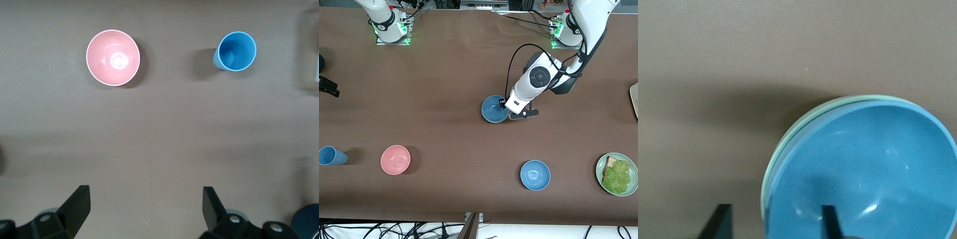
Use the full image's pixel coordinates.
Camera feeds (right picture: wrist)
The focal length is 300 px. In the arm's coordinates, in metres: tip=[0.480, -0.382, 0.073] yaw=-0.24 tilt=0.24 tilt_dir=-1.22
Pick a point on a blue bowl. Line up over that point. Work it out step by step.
Blue bowl: at (878, 175)
Where the gripper would land: (774, 210)
Gap right in the image ≈ 0.075 m
Gap up in the image ≈ -0.001 m
Image right, in the arm's axes = (cos(yaw), sin(yaw)) = (cos(-0.24), sin(-0.24)) = (0.971, -0.238)
Image up, in the arm's axes = (-sin(yaw), cos(yaw)) = (0.238, 0.971)
Move = gap right × image right + gap up × image up = 0.075 × (0.971, -0.238) + (-0.001) × (0.238, 0.971) = (0.073, -0.019) m
New position = tip + move = (0.480, -0.382) + (0.073, -0.019) = (0.553, -0.401) m
Distance to move = √(0.073² + (-0.019)²) = 0.075 m
Lined up already (within 0.02 m)? 0.075 ≥ 0.02, so no
